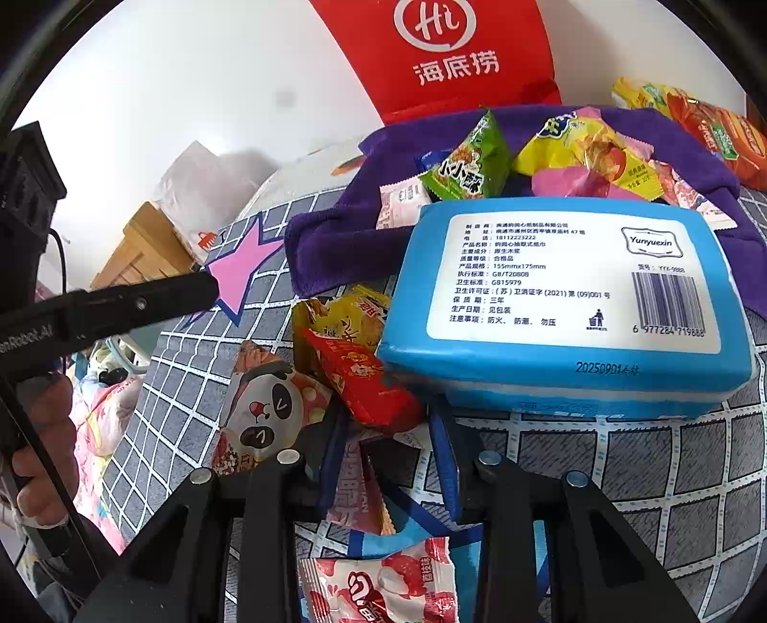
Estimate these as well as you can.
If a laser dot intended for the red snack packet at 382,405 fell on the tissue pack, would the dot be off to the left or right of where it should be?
Right.
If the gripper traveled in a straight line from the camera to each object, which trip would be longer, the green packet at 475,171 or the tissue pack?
The green packet.
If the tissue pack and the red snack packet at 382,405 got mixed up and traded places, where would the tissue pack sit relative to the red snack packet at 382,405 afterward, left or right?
Left.
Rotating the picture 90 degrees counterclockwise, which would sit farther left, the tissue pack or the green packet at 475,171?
The green packet.
